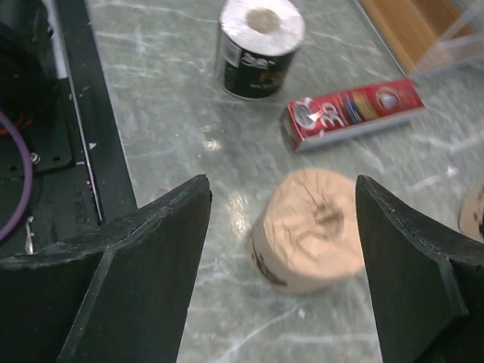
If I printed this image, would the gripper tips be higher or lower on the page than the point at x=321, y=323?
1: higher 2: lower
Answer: 1
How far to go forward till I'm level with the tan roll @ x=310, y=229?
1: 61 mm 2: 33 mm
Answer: 1
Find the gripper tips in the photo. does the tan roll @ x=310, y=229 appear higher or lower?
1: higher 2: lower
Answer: 2
